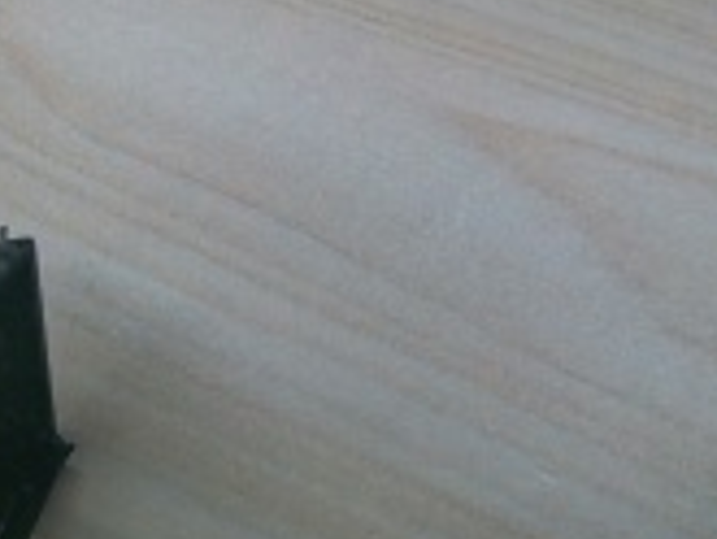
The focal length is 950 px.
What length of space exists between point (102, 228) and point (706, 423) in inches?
2.83

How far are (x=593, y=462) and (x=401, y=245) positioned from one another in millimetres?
32

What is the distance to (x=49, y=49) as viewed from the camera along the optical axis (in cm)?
12.5

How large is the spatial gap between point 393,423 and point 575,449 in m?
0.02

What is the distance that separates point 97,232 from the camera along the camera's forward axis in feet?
0.37

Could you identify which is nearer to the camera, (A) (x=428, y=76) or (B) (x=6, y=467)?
(B) (x=6, y=467)

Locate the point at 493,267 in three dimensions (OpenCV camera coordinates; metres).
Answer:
(0.016, 0.000, 0.109)

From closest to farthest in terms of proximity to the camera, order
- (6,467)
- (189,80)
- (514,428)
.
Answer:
(6,467) < (514,428) < (189,80)

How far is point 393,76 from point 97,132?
3.8 cm

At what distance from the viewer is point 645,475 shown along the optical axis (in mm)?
99

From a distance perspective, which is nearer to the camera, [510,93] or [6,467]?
[6,467]

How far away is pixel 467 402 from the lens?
4.04 inches

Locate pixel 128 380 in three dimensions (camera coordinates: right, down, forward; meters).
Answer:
(-0.025, 0.012, 0.105)

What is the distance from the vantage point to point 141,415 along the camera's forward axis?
0.10 m

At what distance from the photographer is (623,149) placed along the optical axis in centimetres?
11.5

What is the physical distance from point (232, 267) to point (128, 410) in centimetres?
2.0

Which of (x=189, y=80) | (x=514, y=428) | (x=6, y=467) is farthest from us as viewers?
(x=189, y=80)

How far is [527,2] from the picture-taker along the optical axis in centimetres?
12.5

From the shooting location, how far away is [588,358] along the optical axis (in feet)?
0.34

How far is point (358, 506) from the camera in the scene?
9.9 centimetres

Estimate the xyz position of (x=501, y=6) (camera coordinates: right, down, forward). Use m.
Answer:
(0.019, -0.035, 0.125)

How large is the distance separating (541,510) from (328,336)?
29 mm
